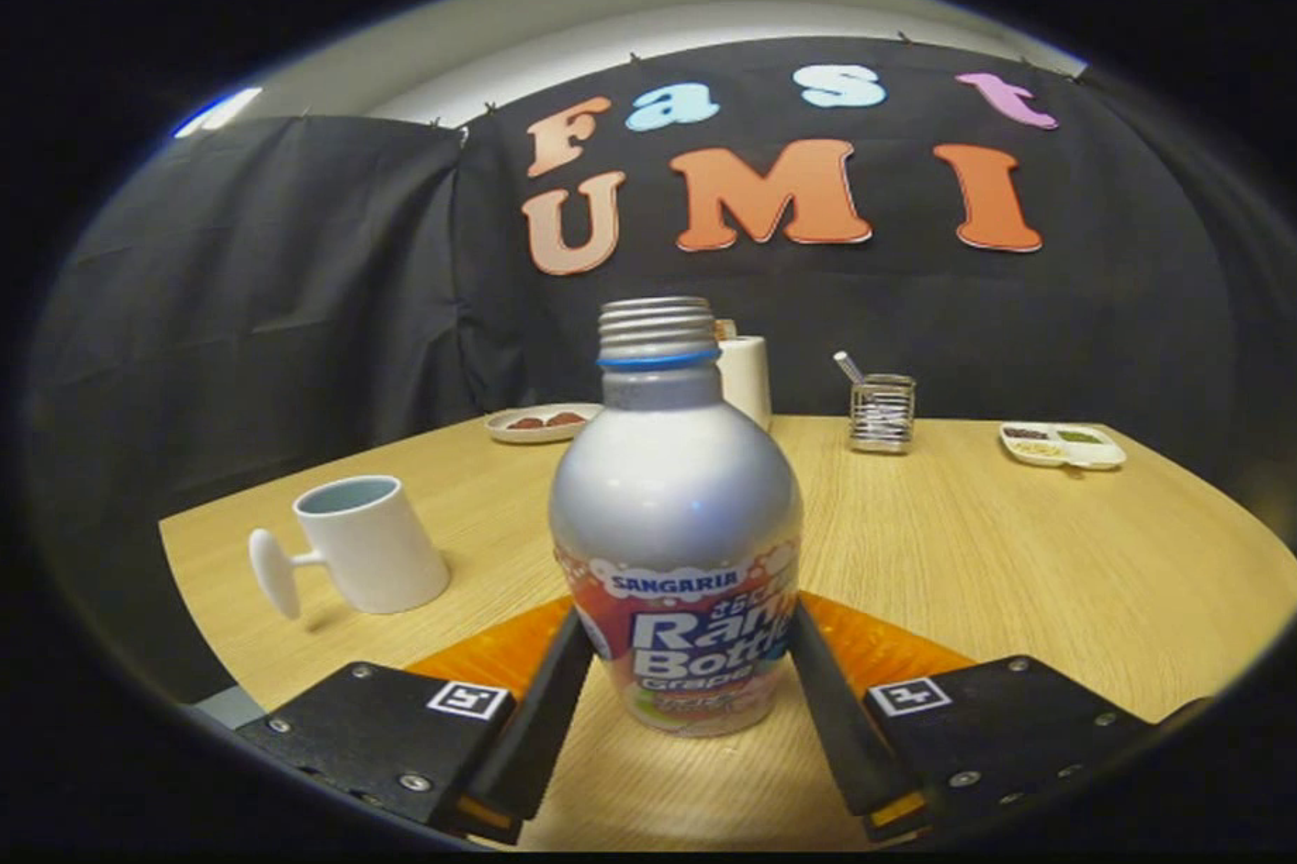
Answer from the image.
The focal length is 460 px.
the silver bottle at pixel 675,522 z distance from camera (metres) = 0.094
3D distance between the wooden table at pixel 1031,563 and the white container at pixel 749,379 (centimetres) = 39.2
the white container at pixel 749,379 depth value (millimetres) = 547
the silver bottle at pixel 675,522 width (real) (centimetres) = 6.0
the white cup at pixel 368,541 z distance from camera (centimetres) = 22.4
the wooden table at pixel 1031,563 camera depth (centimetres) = 23.0
